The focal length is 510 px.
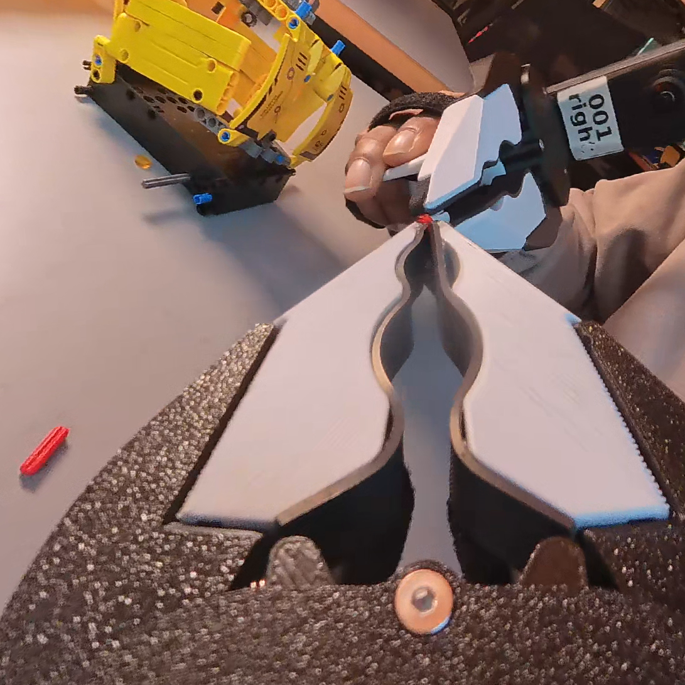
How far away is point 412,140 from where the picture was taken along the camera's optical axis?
0.193 meters

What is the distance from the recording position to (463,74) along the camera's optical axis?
801mm

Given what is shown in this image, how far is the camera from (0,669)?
0.206 feet

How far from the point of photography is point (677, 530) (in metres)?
0.059

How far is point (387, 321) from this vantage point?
0.098 m

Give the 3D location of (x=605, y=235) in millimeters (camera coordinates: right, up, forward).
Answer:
(226, 92, 383)

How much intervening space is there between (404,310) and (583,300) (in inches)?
14.99

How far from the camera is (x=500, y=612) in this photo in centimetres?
5.3

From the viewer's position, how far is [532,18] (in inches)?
44.74

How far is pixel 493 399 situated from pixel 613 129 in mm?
225

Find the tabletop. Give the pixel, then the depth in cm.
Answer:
(32, 135), 26.4 cm

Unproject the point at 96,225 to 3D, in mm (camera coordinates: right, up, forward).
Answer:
(-105, 57, 250)

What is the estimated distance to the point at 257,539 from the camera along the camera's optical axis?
0.068 m
